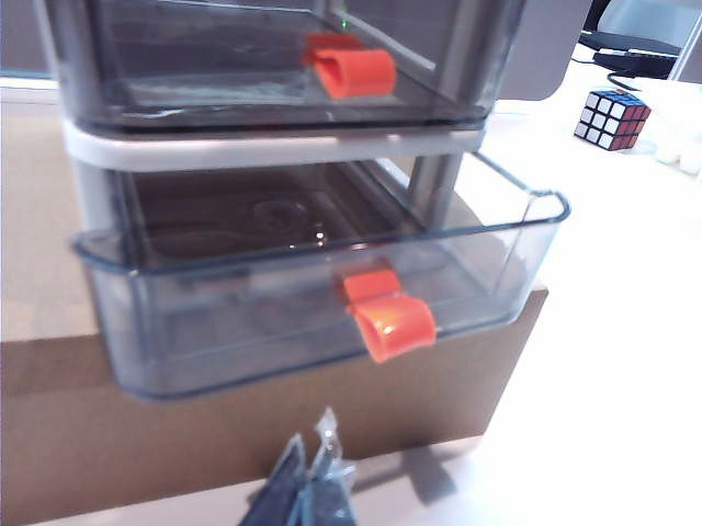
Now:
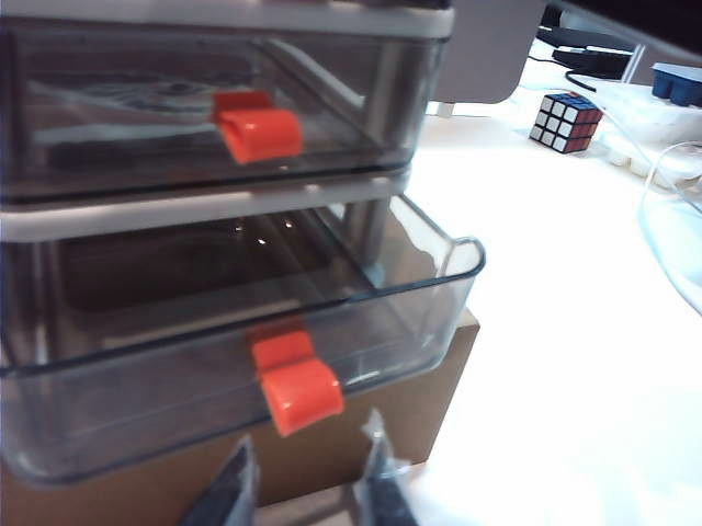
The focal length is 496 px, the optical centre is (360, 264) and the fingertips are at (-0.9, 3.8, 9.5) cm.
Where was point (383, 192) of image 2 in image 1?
[458, 147]
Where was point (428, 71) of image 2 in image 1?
[508, 26]
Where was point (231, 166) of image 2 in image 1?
[322, 108]
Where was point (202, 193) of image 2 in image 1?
[291, 135]
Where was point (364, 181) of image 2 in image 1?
[442, 134]
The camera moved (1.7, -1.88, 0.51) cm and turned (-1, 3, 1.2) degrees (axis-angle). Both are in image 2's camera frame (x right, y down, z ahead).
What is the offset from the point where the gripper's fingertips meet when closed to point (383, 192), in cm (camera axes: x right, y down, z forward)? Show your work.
In image 1: (458, 147)
Lens distortion: small
Without the rotation = (458, 147) rotated by (1, -3, -1.2) degrees = (429, 137)
Disparity in y = 137 - 192 = -55 px
Pixels from centre = 137 - 264 = -127 px
Depth = (focal length * move down - pixels from centre * move ahead) / disparity = (496 * (-1.88) - (-127) * 0.51) / (-55) = (-932.48 - (-64.77)) / (-55) = -867.71 / (-55) = 15.8 cm
Right of the camera = (x - centre x) * depth / focal length = (383 - 360) * 15.8 / 496 = 0.7 cm
Down from the camera = (y - centre y) * depth / focal length = (192 - 264) * 15.8 / 496 = -2.3 cm
Offset = (right, down, depth) - fingertips = (0.7, -2.3, 15.8) - (-0.9, 3.8, 9.5) = (1.6, -6.1, 6.3) cm
Would closing now pinch that exact spot? no
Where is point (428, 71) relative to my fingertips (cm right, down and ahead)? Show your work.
In image 1: (508, 26)
Lens distortion: small
Without the rotation = (508, 26) rotated by (1, -3, -1.2) degrees = (476, 16)
Disparity in y = 16 - 71 = -55 px
Pixels from centre = 16 - 264 = -248 px
Depth = (focal length * move down - pixels from centre * move ahead) / disparity = (496 * (-1.88) - (-248) * 0.51) / (-55) = (-932.48 - (-126.48)) / (-55) = -806 / (-55) = 14.7 cm
Right of the camera = (x - centre x) * depth / focal length = (428 - 360) * 14.7 / 496 = 2.0 cm
Down from the camera = (y - centre y) * depth / focal length = (71 - 264) * 14.7 / 496 = -5.7 cm
Offset = (right, down, depth) - fingertips = (2.0, -5.7, 14.7) - (-0.9, 3.8, 9.5) = (2.9, -9.5, 5.2) cm
Would closing now pinch that exact spot? no
